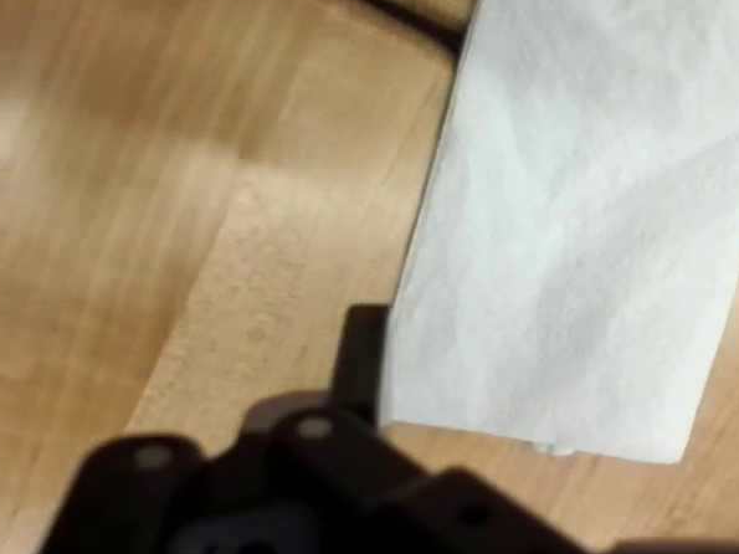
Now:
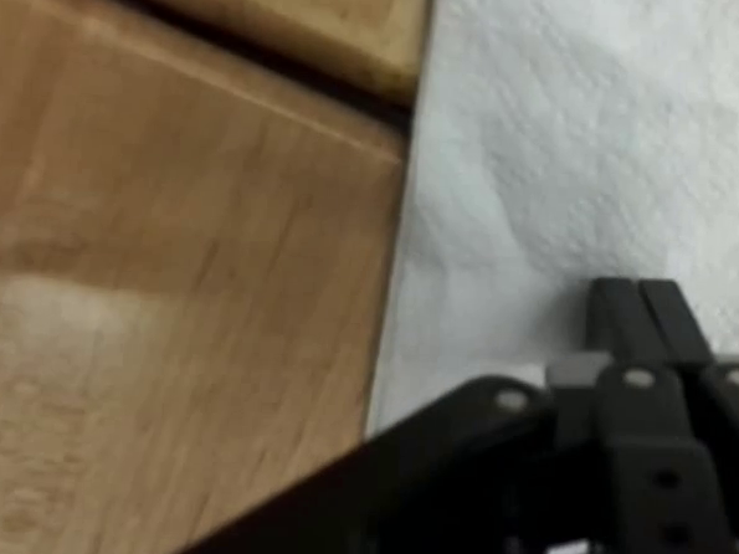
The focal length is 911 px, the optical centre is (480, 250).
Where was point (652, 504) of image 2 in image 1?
on the gripper
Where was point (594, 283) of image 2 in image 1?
moved
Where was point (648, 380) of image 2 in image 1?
on the gripper
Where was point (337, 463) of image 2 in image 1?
on the gripper
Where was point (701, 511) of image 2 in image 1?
on the gripper
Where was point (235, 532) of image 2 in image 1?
on the gripper
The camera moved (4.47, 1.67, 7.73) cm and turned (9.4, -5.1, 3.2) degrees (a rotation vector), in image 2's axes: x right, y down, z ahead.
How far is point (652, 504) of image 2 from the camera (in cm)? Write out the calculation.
In image 1: it moves with the camera, so can't triangulate
Estimated depth ≈ 9.3 cm
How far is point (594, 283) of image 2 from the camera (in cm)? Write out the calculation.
In image 1: it moved, so can't triangulate
Estimated depth ≈ 16.5 cm
